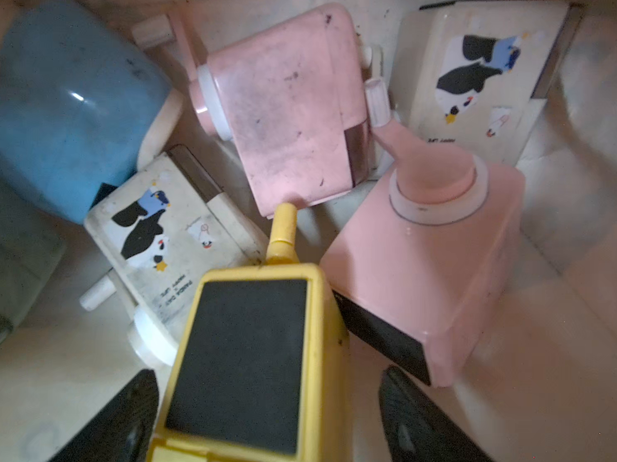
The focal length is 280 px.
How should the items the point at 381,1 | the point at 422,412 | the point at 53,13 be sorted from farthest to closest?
the point at 381,1 > the point at 53,13 > the point at 422,412

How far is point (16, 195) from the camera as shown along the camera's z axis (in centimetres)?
11.2

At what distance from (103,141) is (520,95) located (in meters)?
0.192

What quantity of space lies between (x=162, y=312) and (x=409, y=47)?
0.167m

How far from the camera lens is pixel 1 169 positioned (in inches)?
4.20

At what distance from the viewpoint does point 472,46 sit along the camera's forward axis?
132 mm

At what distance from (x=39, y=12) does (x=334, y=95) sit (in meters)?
0.132

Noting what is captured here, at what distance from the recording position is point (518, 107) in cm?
14.4

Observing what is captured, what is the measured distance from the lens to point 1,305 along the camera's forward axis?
0.093 meters

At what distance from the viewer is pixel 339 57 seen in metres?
0.121

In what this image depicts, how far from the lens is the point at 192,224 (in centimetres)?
12.5

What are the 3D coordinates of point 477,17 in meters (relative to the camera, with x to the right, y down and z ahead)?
(0.070, -0.084, 0.127)

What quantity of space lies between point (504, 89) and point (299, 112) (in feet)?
0.311

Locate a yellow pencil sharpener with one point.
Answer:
(247, 356)

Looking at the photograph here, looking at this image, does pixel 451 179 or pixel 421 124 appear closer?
pixel 451 179

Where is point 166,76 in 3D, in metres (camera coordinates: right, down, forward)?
(-0.072, -0.073, 0.131)

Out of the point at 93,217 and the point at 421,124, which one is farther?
the point at 421,124

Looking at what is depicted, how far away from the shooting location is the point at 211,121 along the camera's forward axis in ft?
0.408
